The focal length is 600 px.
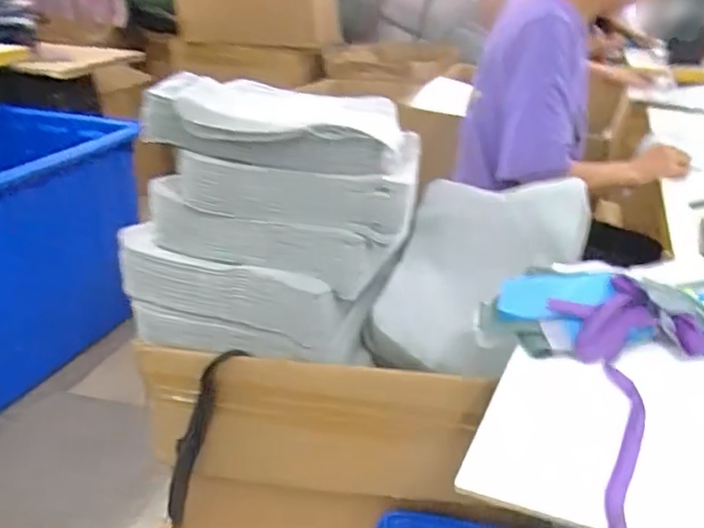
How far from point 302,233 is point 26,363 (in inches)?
55.27

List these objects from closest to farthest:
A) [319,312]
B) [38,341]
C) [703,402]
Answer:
[703,402] < [319,312] < [38,341]

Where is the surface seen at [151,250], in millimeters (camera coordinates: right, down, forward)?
(-226, -11, 757)

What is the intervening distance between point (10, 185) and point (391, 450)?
1346 mm

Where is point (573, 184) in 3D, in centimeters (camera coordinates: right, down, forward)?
(32.1, -11.4, 84.9)

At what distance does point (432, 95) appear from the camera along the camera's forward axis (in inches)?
73.19

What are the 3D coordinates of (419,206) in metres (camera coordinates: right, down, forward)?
(0.109, -0.086, 0.952)

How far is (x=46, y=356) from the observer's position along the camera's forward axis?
6.001 ft

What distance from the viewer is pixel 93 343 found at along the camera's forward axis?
1.878 meters

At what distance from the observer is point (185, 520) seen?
86.4cm

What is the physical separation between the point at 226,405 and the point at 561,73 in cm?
75.1

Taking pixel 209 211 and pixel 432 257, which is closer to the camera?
pixel 209 211

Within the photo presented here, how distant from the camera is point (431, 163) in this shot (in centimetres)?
151.1

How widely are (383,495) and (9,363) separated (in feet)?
4.582

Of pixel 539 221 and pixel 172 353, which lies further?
pixel 539 221

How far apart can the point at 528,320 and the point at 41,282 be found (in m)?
1.549

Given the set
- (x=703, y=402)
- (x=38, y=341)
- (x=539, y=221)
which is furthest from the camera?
(x=38, y=341)

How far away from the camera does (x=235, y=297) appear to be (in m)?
0.725

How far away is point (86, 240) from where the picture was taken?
1.813m

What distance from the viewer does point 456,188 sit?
0.949 meters

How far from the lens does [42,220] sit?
1745 millimetres

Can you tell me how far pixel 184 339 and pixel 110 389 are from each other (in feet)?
4.075

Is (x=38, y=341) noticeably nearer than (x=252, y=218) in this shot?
No
